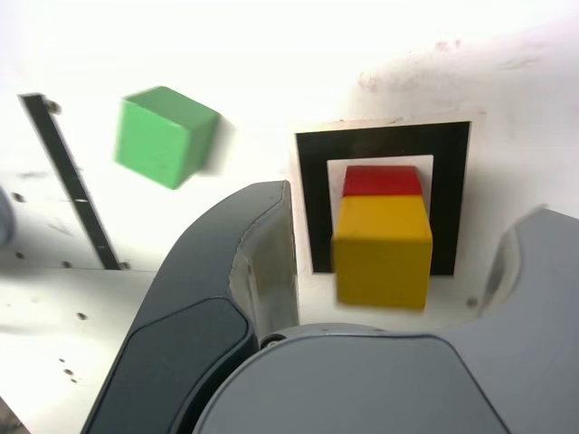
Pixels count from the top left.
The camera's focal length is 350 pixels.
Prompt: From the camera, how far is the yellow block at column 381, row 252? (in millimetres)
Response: 151 millimetres

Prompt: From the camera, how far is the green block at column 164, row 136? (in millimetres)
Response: 190 millimetres

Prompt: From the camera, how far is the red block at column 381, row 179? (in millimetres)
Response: 195 millimetres

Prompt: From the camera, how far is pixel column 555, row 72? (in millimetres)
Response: 171 millimetres

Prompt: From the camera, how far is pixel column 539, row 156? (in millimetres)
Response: 191 millimetres

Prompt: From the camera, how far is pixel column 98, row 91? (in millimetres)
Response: 228 millimetres

